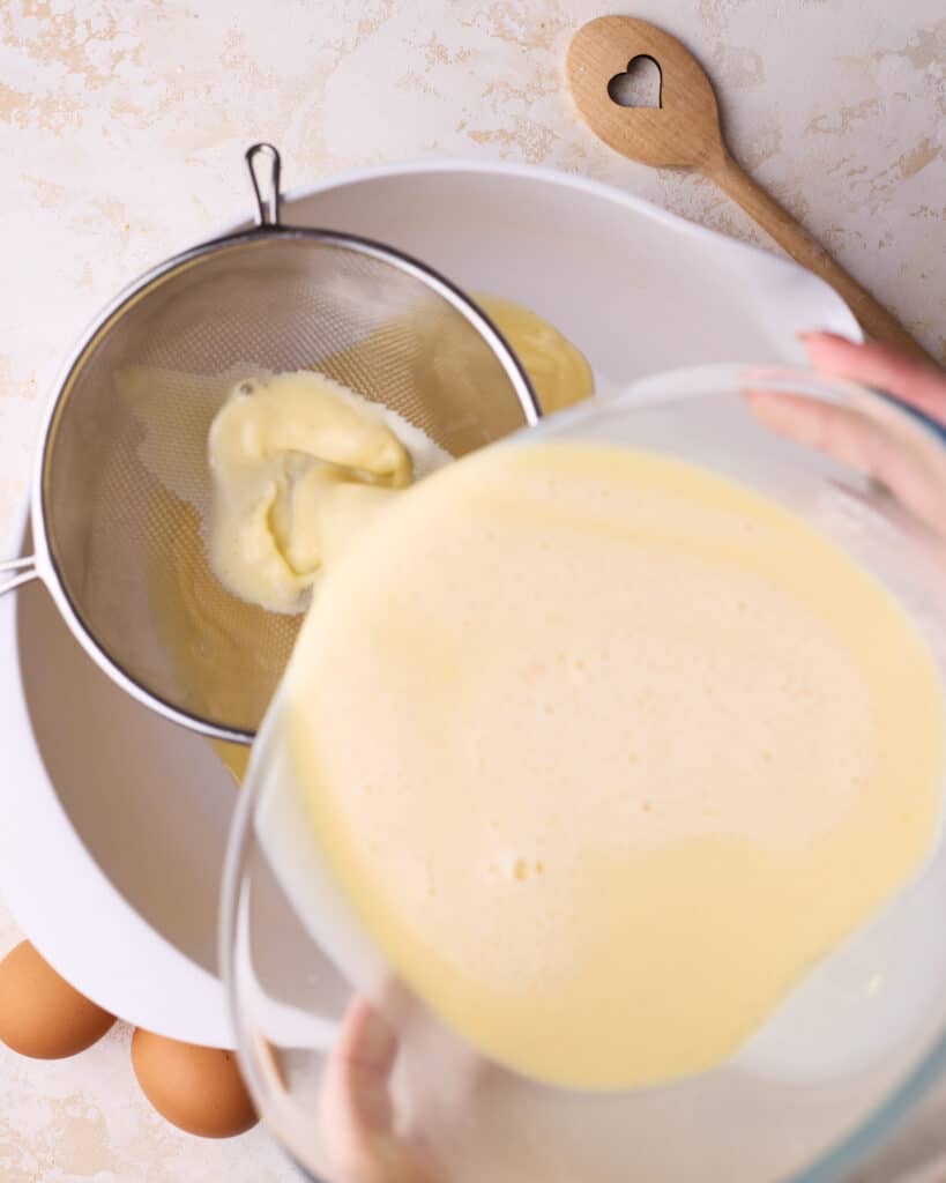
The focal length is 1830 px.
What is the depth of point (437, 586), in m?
0.53
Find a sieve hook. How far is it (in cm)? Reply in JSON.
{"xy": [265, 185], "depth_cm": 71.2}
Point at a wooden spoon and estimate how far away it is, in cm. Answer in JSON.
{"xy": [699, 144], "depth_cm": 70.3}
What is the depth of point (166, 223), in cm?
72.1
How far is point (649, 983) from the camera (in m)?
0.52
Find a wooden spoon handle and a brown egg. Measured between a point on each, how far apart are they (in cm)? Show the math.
Wooden spoon handle: pixel (811, 254), depth ≈ 69.9 cm
Brown egg: pixel (193, 1086), depth ≈ 70.7 cm
Offset in the image plane ≈ 39.9 cm
Depth offset = 70.7 − 69.9 = 0.8 cm
Total distance = √(offset in the image plane² + depth offset²) = √(39.9² + 0.8²) = 39.9 cm
